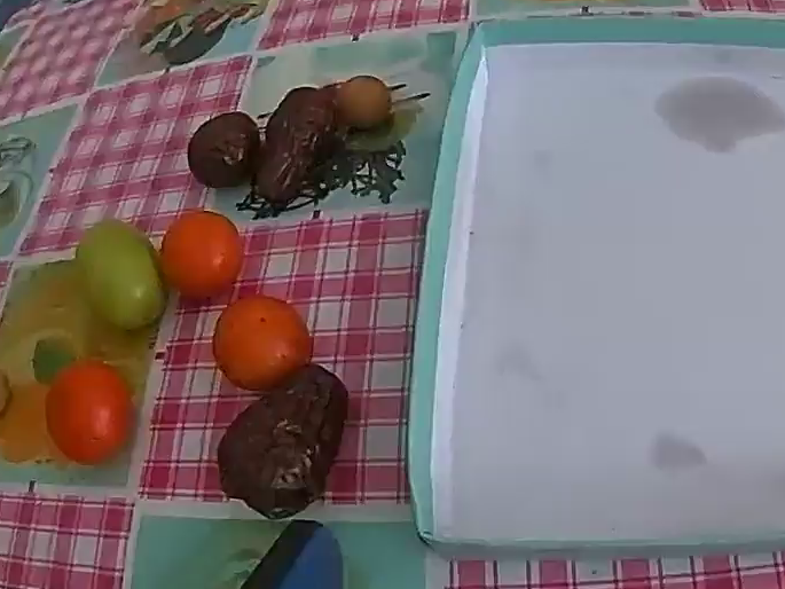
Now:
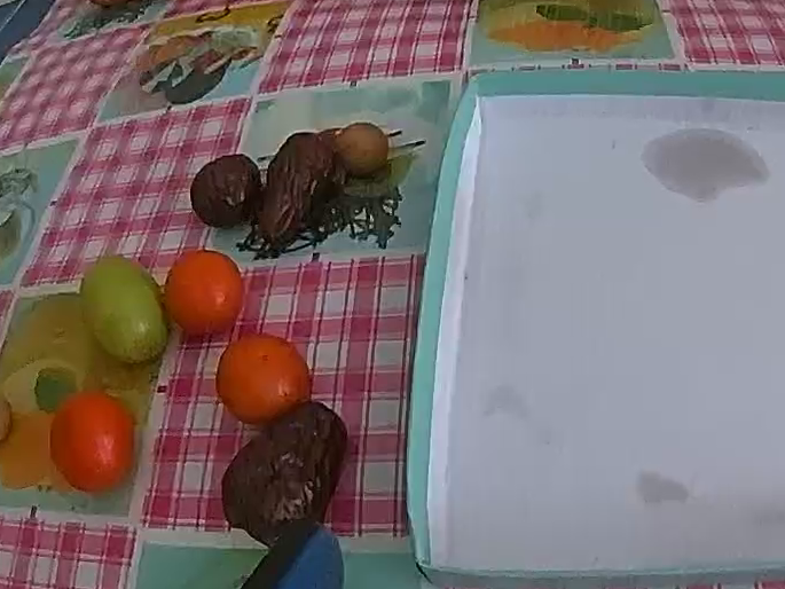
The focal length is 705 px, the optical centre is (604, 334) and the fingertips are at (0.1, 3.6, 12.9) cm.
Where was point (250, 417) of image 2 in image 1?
[249, 383]
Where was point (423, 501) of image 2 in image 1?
[426, 468]
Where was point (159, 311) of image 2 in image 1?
[157, 275]
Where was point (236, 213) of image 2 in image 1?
[235, 173]
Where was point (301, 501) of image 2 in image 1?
[300, 470]
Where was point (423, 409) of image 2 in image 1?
[426, 371]
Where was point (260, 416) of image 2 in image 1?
[259, 381]
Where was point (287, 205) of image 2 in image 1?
[287, 163]
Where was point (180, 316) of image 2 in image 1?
[178, 280]
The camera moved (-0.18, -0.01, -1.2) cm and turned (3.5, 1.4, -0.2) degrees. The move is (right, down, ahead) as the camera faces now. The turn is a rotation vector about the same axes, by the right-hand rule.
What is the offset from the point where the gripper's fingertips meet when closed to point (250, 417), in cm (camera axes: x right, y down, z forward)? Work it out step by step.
Same point in image 1: (249, 383)
Lens distortion: noticeable, but triangulation still works here
Corrected for the turn = (249, 383) rotated by (-3.5, -1.4, 0.2) degrees = (225, 426)
Shift in x = 225 - 250 = -25 px
Pixels from centre = 225 - 604 = -379 px
Depth = (focal length * move right - pixels from centre * move ahead) / shift = (705 * (-0.18) - (-379) * (-1.2)) / (-25) = (-126.9 - 454.8) / (-25) = -581.7 / (-25) = 23.3 cm
Right of the camera ≈ -12.9 cm
Down from the camera ≈ 3.0 cm
Offset = (right, down, depth) - fingertips = (-12.9, 3.0, 23.3) - (0.1, 3.6, 12.9) = (-13.0, -0.6, 10.4) cm
If I closed now, would that point be between the fingertips? no
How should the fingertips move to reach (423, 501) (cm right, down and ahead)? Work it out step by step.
Same point in image 1: (426, 468)
Lens distortion: too large to triangulate
Estimated depth ≈ 21.8 cm
Right of the camera ≈ -5.8 cm
Down from the camera ≈ 5.4 cm
Offset = (right, down, depth) - fingertips = (-5.8, 5.4, 21.8) - (0.1, 3.6, 12.9) = (-5.9, 1.8, 8.9) cm
If I closed now, would that point be between the fingertips? no
